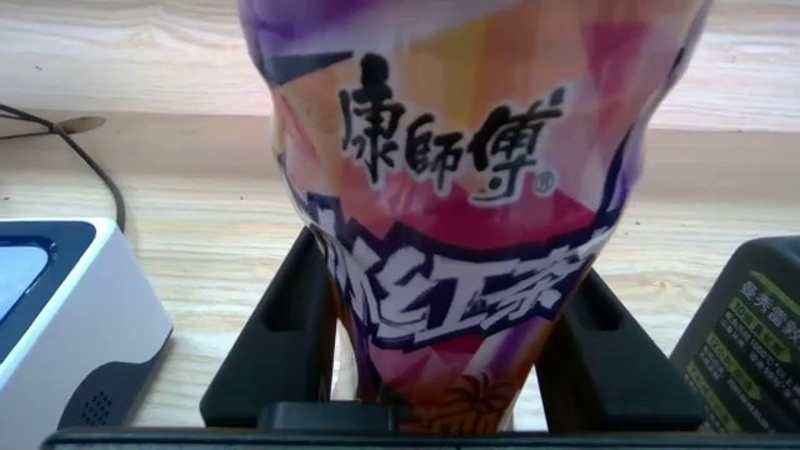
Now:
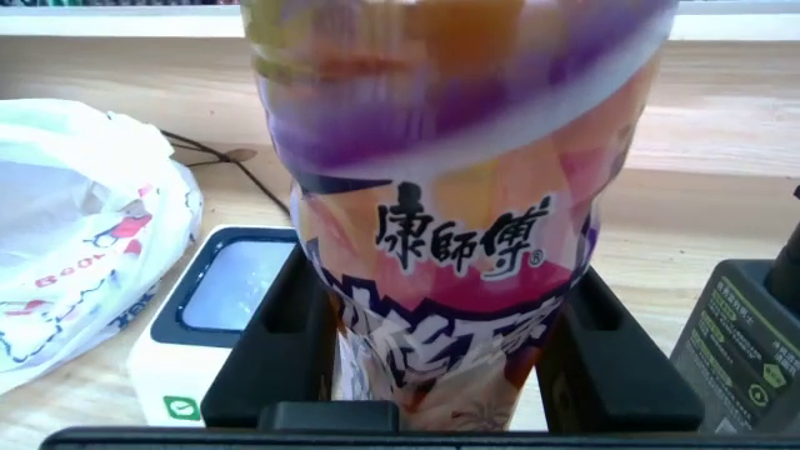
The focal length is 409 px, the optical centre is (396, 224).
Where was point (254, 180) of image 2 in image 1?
[84, 157]
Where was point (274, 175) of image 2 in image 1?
[122, 147]
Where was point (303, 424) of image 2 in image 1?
on the gripper
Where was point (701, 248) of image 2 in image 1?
[661, 216]
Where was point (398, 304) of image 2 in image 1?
on the gripper
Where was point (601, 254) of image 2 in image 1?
hidden
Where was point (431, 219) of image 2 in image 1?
moved
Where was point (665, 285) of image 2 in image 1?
[620, 269]
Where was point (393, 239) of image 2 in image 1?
moved
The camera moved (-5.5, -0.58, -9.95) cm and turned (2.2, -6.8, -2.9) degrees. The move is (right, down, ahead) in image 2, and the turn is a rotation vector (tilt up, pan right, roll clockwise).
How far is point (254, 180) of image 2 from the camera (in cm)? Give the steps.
Match in image 1: (84, 157)
Lens distortion: small
Corrected for the turn = (84, 157) rotated by (-2.2, 6.8, 2.9) degrees = (159, 164)
Disparity in x = 159 − 254 = -95 px
Pixels from centre = 159 − 396 = -237 px
Depth = (focal length × move right − pixels from centre × move ahead) / disparity = (409 × (-5.5) − (-237) × (-9.95)) / (-95) = (-2249.5 − 2358.15) / (-95) = -4607.65 / (-95) = 48.5 cm
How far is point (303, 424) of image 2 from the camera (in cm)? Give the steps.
Match in image 1: it moves with the camera, so can't triangulate
Estimated depth ≈ 5.9 cm
